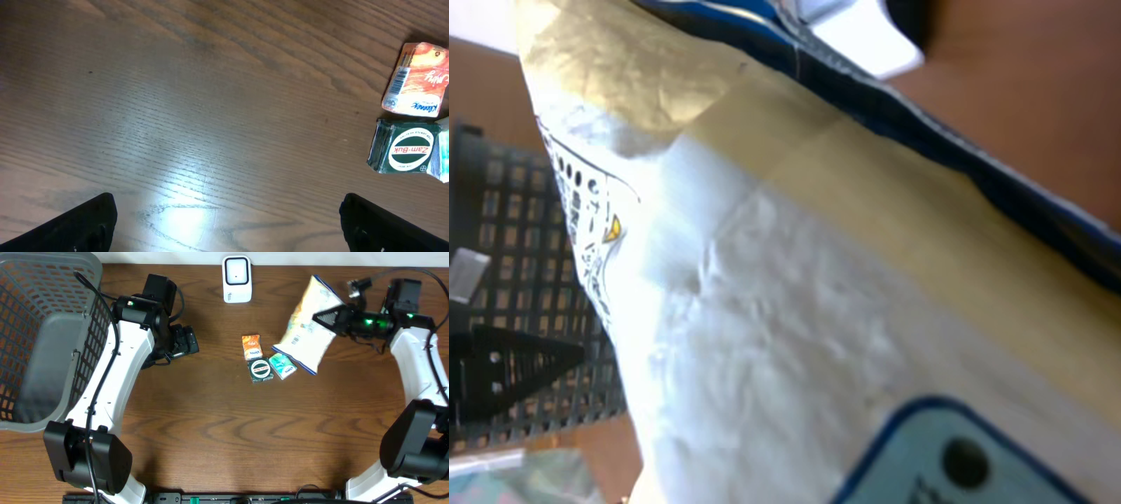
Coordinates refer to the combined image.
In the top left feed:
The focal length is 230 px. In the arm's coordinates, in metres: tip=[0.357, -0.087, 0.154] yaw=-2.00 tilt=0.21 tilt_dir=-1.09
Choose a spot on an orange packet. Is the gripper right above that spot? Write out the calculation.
Orange packet: at (417, 88)
Spot straight below the gripper: (206, 114)
Error right in the image: about 0.221 m
Error up in the image: about 0.031 m
Image right, in the arm's axes = (cos(yaw), sin(yaw)) = (cos(-2.00), sin(-2.00)) = (-0.416, -0.909)
Image up, in the arm's axes = (-sin(yaw), cos(yaw)) = (0.909, -0.416)
Move = error right * image right + error up * image up = 0.221 * (-0.416, -0.909) + 0.031 * (0.909, -0.416) = (-0.064, -0.214) m
New position = tip + move = (0.357, -0.087) + (-0.064, -0.214) = (0.293, -0.301) m
Distance to move = sqrt((-0.064)^2 + (-0.214)^2) = 0.223 m
Lined up (within 0.02 m)? 0.223 >= 0.02, so no
